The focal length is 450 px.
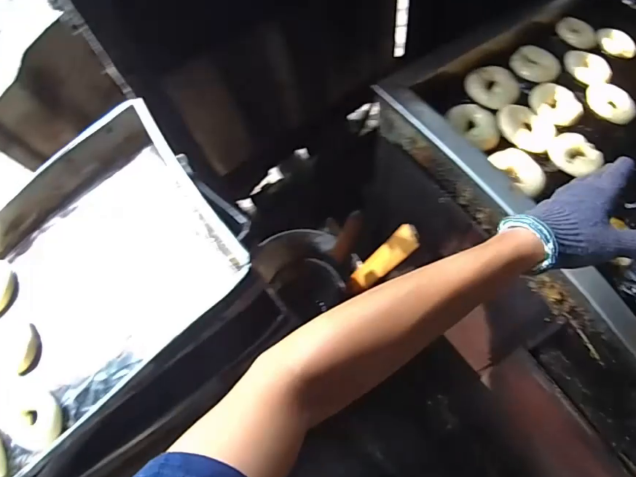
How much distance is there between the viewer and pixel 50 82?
671 mm

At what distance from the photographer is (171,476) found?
19.3 centimetres

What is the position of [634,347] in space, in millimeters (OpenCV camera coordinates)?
(407, 135, 459)

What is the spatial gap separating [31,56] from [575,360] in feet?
3.381

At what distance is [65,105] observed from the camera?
28.71 inches

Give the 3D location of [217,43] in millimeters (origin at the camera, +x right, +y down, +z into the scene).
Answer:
(-227, -444, 936)

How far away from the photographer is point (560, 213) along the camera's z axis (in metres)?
0.337

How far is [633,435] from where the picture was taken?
536 mm

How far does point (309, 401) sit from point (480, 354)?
0.682 metres

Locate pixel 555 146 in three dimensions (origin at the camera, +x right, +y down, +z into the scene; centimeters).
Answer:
(38.9, -15.4, 65.2)

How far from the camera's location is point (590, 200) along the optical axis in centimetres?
33.6

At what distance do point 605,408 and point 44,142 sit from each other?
108.4cm

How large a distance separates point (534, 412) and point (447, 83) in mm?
655

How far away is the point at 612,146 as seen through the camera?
659 mm

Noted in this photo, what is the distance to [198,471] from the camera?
199 mm

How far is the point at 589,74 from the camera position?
705 millimetres

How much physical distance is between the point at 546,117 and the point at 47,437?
0.891 meters
